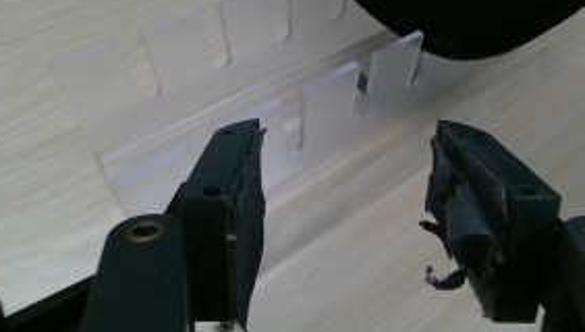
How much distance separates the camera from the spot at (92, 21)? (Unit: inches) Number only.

11.7

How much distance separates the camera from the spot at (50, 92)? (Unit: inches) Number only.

10.3

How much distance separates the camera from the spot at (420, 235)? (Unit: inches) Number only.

8.7

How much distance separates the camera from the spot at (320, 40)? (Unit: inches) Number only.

10.4

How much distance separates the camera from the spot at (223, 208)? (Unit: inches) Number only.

2.9

